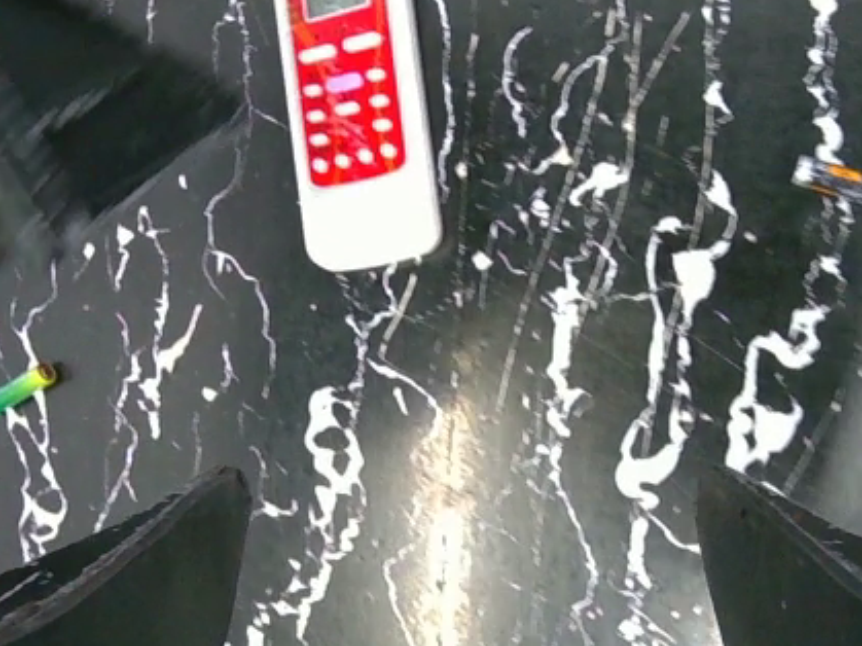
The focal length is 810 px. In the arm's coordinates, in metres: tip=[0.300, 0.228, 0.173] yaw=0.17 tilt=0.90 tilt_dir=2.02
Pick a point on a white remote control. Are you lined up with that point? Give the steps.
White remote control: at (344, 9)
Where the gripper would land if it went straight down: (620, 431)
Gap right in the picture ≈ -0.100 m
Gap up in the picture ≈ 0.161 m
Picture right, in the arm's axes = (cos(yaw), sin(yaw)) = (cos(0.17), sin(0.17)) = (0.986, 0.169)
Picture up, in the arm's axes = (-sin(yaw), cos(yaw)) = (-0.169, 0.986)
Move = gap right × picture right + gap up × picture up = -0.100 × (0.986, 0.169) + 0.161 × (-0.169, 0.986) = (-0.126, 0.142) m
New position = tip + move = (0.300, 0.228) + (-0.126, 0.142) = (0.174, 0.370) m
Length of the move = √((-0.126)² + 0.142²) = 0.190 m
Lined up (within 0.02 m)? 0.190 ≥ 0.02, so no
